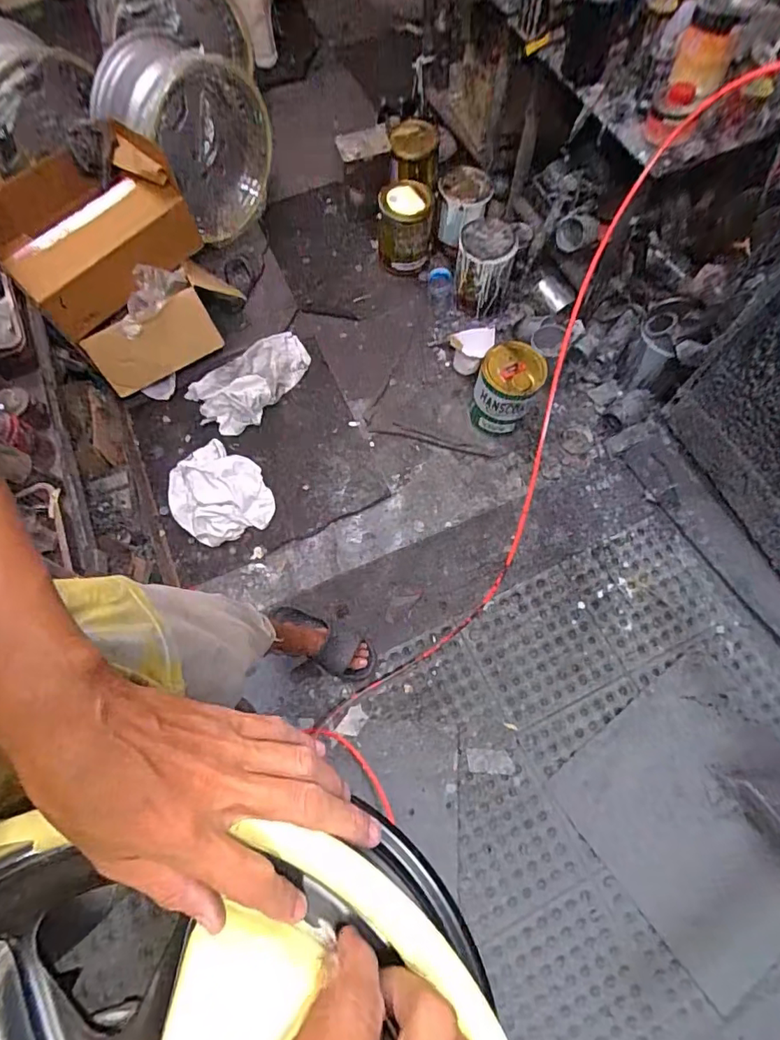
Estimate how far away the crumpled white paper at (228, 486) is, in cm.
138.2
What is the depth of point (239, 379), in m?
1.465
